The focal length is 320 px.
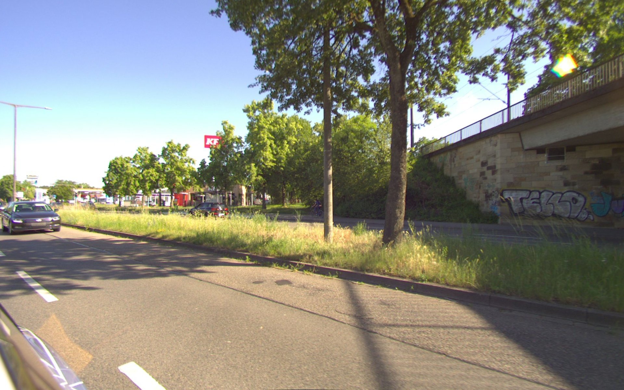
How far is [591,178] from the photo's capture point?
57.5 feet

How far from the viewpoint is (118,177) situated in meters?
69.8

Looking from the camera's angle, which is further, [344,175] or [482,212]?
[344,175]

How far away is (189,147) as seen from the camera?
5529cm

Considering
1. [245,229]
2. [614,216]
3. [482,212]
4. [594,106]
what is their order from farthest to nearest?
1. [482,212]
2. [614,216]
3. [594,106]
4. [245,229]

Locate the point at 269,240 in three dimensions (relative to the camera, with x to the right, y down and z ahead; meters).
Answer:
(-1.05, 1.27, 9.09)

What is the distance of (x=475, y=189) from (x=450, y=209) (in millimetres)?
2222

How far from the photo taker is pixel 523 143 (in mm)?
19581

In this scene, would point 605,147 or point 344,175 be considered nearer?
point 605,147

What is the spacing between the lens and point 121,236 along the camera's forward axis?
13240 mm

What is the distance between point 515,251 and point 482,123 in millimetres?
18651

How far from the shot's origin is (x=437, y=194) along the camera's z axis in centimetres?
2471

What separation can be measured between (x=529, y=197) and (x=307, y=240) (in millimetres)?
17139

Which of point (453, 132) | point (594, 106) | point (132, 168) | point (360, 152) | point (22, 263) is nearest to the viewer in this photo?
point (22, 263)

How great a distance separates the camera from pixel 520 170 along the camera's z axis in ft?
64.5

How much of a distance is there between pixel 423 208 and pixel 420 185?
2.43 m

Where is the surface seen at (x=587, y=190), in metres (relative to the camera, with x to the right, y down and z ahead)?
(15.24, -0.15, 17.62)

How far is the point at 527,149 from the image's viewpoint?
19.5m

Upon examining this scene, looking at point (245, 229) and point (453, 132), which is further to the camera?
point (453, 132)

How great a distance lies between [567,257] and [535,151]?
16524mm

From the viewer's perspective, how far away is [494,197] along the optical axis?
21026 millimetres

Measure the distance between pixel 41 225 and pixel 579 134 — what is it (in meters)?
26.4

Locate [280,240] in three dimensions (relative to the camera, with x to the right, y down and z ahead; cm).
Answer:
(-72, 125, 885)
